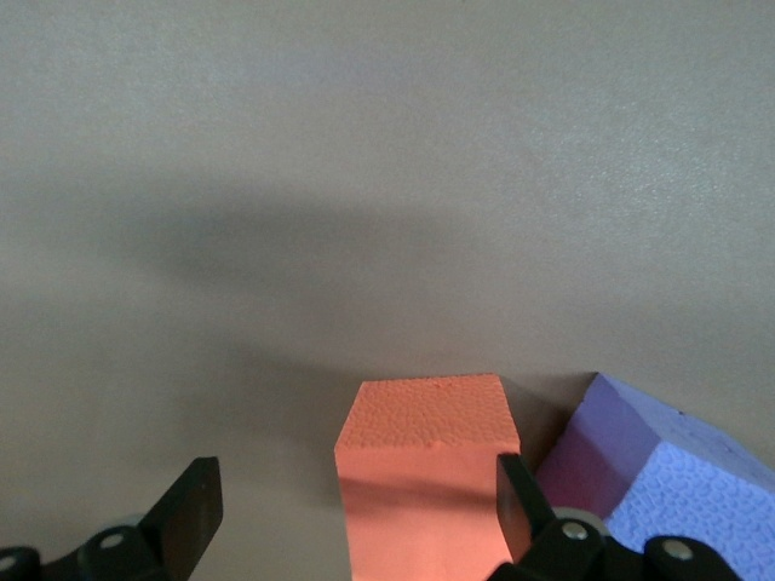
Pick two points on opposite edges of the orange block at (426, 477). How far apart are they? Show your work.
Physical span ~ 4.9 cm
Edges: (339, 477), (494, 477)
Span in the image = 494 - 339 = 155 px
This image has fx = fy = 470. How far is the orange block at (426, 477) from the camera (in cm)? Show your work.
Depth = focal length * physical span / span in the image = 470 * 4.9 / 155 = 14.9 cm
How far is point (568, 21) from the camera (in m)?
0.170
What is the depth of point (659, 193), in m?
0.178
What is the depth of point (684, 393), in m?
0.193
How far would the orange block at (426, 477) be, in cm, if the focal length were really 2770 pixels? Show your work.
Depth = focal length * physical span / span in the image = 2770 * 4.9 / 155 = 87.6 cm
